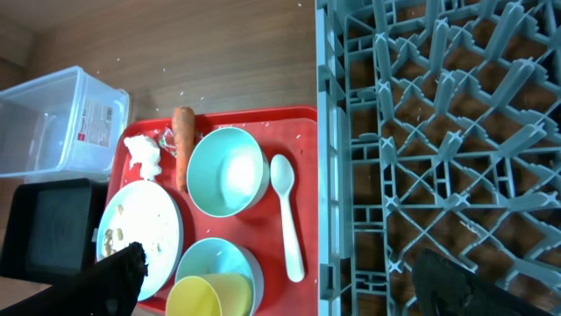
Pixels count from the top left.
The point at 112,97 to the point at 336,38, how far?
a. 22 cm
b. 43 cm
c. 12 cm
b.

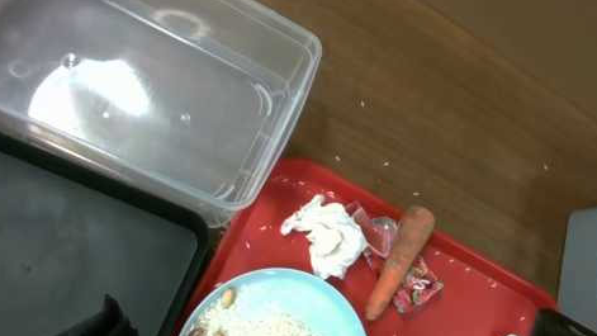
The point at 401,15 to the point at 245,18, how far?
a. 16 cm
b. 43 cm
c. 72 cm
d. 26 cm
d.

